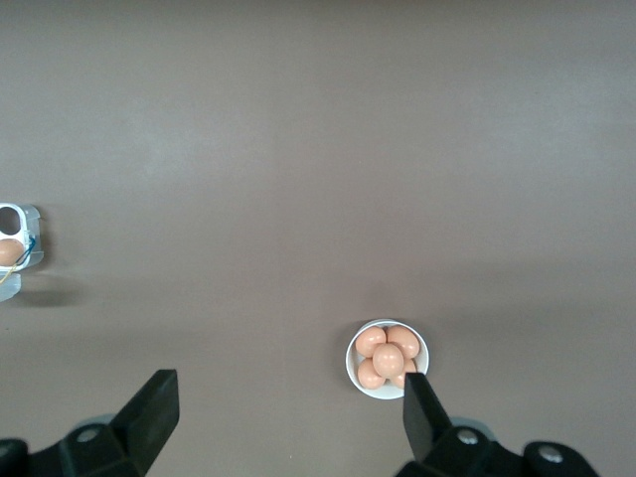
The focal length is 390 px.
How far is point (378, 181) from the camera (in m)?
0.557
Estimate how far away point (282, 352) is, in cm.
59.8
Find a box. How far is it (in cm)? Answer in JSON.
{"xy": [11, 247], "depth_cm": 54.4}
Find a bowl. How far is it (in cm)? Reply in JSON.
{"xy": [350, 363], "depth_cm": 56.0}
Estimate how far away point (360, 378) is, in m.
0.550
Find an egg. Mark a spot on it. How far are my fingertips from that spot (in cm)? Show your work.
Where the fingertips would meet: at (295, 380), depth: about 16.4 cm
Egg: at (388, 359), depth: about 51.5 cm
Forward = object depth - fingertip depth = 51.5 - 16.4 = 35.1 cm
Right of the fingertips: about 10.2 cm
Down from the fingertips: about 10.0 cm
Straight-line distance = sqrt(forward^2 + right^2 + down^2) = sqrt(35.1^2 + 10.2^2 + 10.0^2) = 37.9 cm
